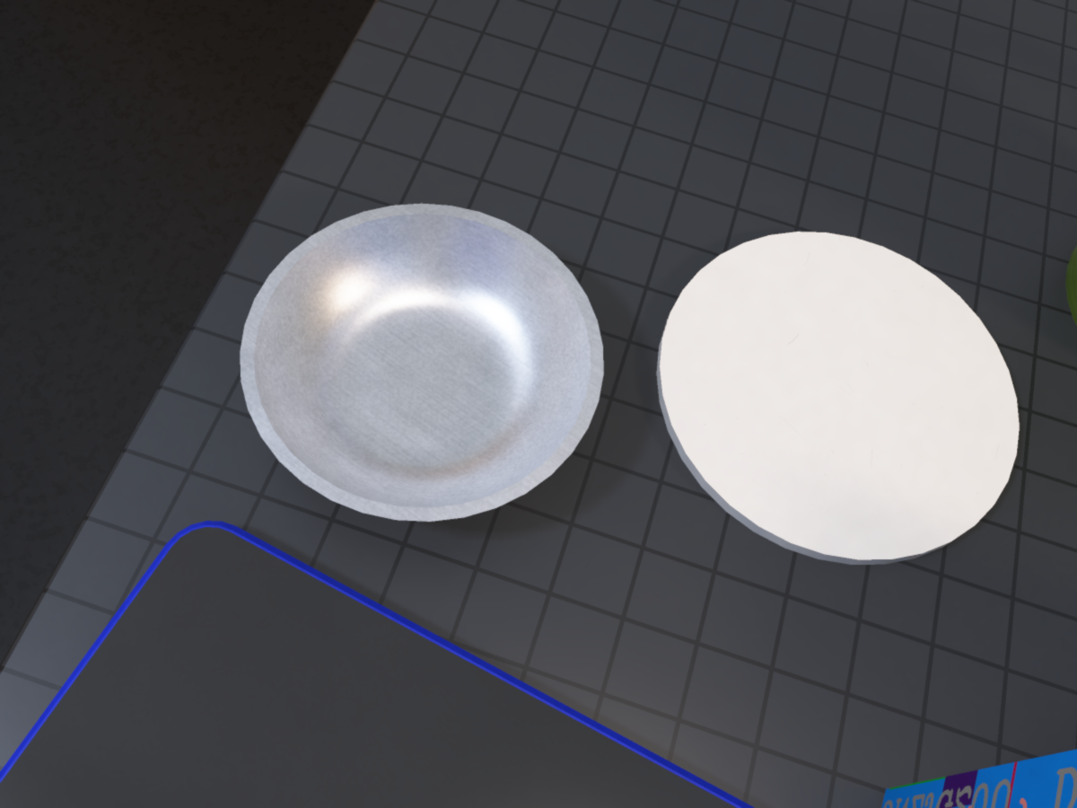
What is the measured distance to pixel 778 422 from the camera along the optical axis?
0.789ft

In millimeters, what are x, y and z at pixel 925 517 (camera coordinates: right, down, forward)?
(92, 27, 233)

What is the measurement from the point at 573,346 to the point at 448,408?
33 mm

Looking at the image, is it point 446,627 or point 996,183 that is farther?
point 996,183

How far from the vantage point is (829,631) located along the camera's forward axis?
0.731 feet

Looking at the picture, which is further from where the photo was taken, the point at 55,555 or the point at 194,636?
the point at 55,555

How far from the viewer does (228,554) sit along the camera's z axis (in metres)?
0.209

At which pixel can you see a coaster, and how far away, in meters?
(837, 398), 0.245 meters

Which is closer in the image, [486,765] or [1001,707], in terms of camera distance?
[486,765]

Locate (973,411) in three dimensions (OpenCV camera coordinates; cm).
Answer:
(10.9, 0.2, 24.7)

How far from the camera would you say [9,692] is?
20.0cm

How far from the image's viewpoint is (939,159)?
289 millimetres

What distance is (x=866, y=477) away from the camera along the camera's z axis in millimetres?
236

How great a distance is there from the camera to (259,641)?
0.201 meters

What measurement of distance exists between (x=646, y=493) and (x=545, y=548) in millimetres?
28

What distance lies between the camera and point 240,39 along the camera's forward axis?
107.0cm

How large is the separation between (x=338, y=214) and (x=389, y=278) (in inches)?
1.19

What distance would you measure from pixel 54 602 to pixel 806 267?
0.198 meters
